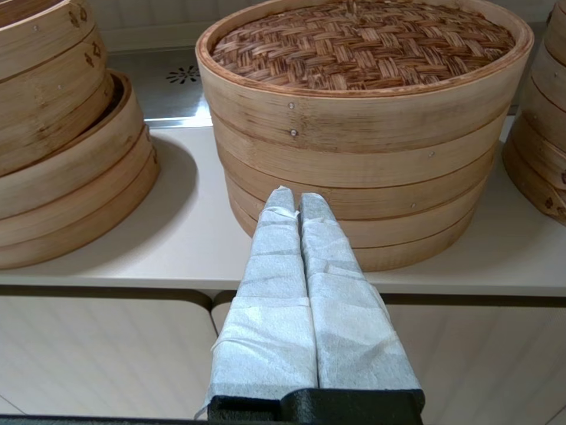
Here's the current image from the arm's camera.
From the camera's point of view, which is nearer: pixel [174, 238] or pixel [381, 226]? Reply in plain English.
Comparing how far pixel [174, 238] and pixel [381, 226] are from the camera, the nearer is pixel [381, 226].
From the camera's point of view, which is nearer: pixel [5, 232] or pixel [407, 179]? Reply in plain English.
Comparing how far pixel [5, 232] and pixel [407, 179] are from the camera, the nearer is pixel [407, 179].
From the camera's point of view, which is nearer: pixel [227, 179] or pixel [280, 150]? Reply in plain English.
Comparing how far pixel [227, 179] and pixel [280, 150] are from the camera, the nearer is pixel [280, 150].
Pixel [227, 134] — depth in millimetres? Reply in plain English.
Pixel [227, 134] has a depth from the camera of 293 millimeters.
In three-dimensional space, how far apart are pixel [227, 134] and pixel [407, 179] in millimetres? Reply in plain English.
Measured in 3D, the distance from pixel [227, 134] to pixel [407, 179] is 136 millimeters.
